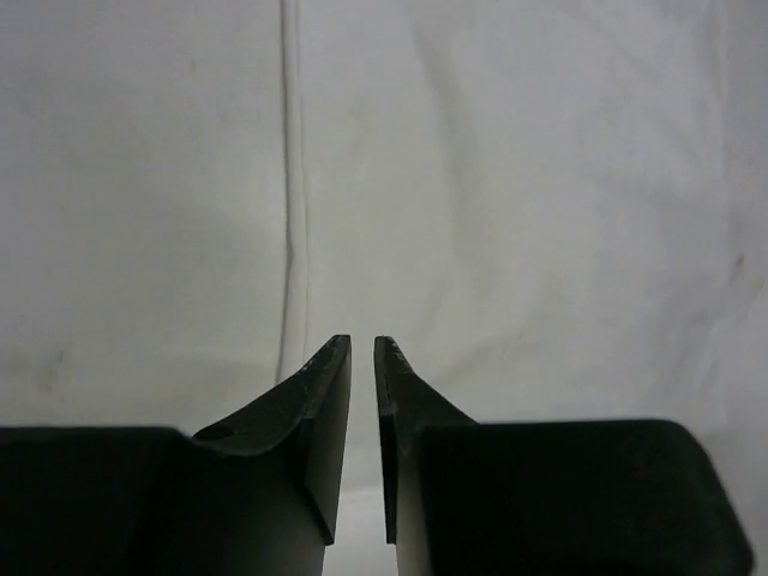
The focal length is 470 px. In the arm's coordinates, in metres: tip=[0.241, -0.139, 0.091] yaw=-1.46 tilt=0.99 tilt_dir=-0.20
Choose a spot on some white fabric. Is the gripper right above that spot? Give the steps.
White fabric: at (526, 180)
Where the gripper would land: (294, 336)
Gap right in the image ≈ 0.140 m
Gap up in the image ≈ 0.090 m
Image right, in the arm's axes = (cos(yaw), sin(yaw)) = (cos(-1.46), sin(-1.46)) = (0.111, -0.994)
Image up, in the arm's axes = (-sin(yaw), cos(yaw)) = (0.994, 0.111)
Move = gap right × image right + gap up × image up = 0.140 × (0.111, -0.994) + 0.090 × (0.994, 0.111) = (0.105, -0.129) m
New position = tip + move = (0.241, -0.139) + (0.105, -0.129) = (0.346, -0.268) m
Distance to move = √(0.105² + (-0.129)²) = 0.166 m
Lined up (within 0.02 m)? 0.166 ≥ 0.02, so no
